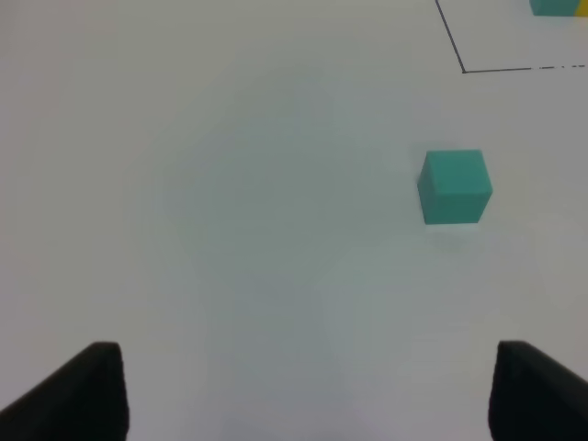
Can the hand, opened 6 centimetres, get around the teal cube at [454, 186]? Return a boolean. true
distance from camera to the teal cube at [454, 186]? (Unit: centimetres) 35
